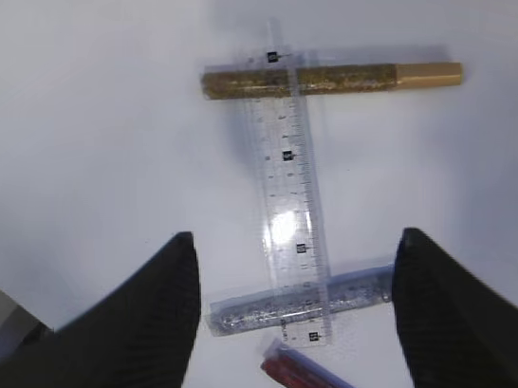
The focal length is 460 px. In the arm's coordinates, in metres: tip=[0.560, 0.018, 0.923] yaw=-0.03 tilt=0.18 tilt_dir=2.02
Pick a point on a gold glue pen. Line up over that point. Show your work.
Gold glue pen: pixel (330, 78)
Going straight down, the gripper lands at: (310, 127)
Offset right in the image ≈ 0.010 m
Offset up in the image ≈ 0.027 m
Image right, in the arm's axes = (cos(yaw), sin(yaw)) = (cos(-0.03), sin(-0.03)) = (1.000, -0.030)
Image up, in the arm's axes = (-sin(yaw), cos(yaw)) = (0.030, 1.000)
Move = offset right × image right + offset up × image up = 0.010 × (1.000, -0.030) + 0.027 × (0.030, 1.000) = (0.011, 0.027) m
New position = tip + move = (0.560, 0.018) + (0.011, 0.027) = (0.571, 0.045) m
Distance to move = √(0.011² + 0.027²) = 0.029 m
Already lined up (within 0.02 m)? 0.029 ≥ 0.02, so no
